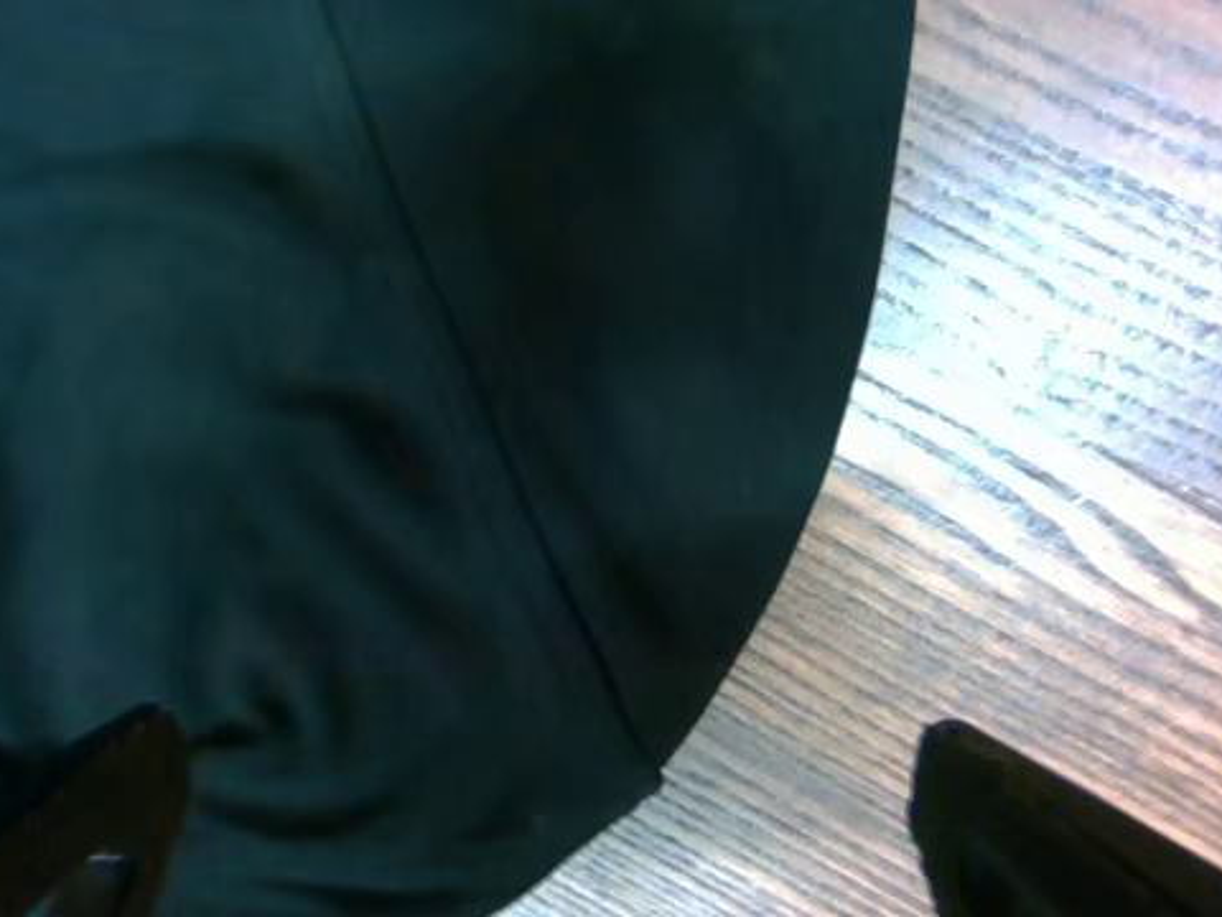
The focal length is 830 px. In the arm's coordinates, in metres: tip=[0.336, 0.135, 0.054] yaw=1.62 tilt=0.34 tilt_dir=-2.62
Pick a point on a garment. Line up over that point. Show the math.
Garment: at (301, 317)
Spot straight below the gripper: (600, 594)
Offset right in the picture ~ -0.058 m
Offset up in the picture ~ 0.050 m
Picture right, in the arm's axes = (cos(yaw), sin(yaw)) = (cos(1.62), sin(1.62)) = (-0.049, 0.999)
Picture up, in the arm's axes = (-sin(yaw), cos(yaw)) = (-0.999, -0.049)
Move = offset right * picture right + offset up * picture up = -0.058 * (-0.049, 0.999) + 0.050 * (-0.999, -0.049) = (-0.047, -0.060) m
Goal = tip + move = (0.336, 0.135) + (-0.047, -0.060) = (0.289, 0.075) m
Length of the move = sqrt((-0.047)**2 + (-0.060)**2) = 0.076 m
Already lined up (within 0.02 m)? 0.076 >= 0.02, so no
